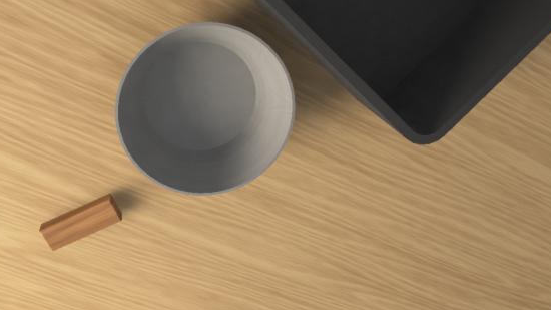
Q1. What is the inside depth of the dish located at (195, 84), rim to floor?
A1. about 3.5 centimeters

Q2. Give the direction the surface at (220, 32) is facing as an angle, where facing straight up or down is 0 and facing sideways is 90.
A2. about 65 degrees

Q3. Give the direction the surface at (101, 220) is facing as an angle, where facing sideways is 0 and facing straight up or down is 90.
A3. about 90 degrees

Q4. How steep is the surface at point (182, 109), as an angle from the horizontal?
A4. about 0 degrees

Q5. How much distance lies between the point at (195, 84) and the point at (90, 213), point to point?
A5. about 11.6 centimeters

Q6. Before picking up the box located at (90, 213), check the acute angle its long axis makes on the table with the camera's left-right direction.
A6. about 21 degrees

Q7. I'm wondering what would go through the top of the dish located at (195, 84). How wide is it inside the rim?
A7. about 11.0 centimeters

